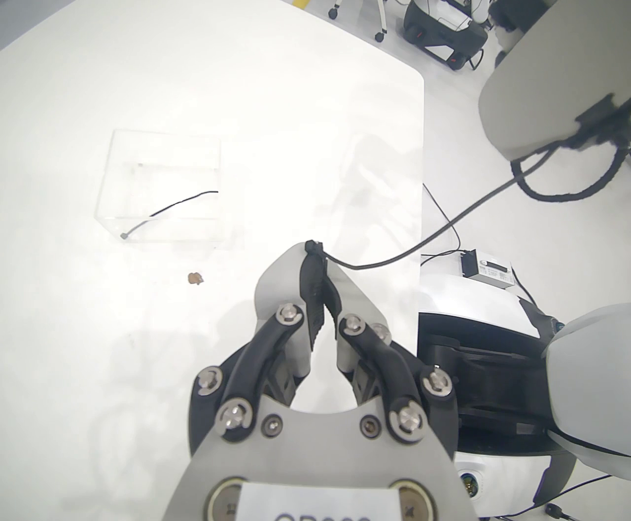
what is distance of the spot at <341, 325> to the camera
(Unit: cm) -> 8.4 cm or so.
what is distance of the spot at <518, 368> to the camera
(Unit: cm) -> 63.6 cm or so.
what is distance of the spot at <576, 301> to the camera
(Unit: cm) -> 139.5 cm or so.
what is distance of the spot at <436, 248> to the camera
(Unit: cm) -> 116.1 cm or so.
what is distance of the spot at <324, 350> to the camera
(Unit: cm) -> 23.2 cm or so.
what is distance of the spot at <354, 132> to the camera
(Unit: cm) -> 35.4 cm or so.
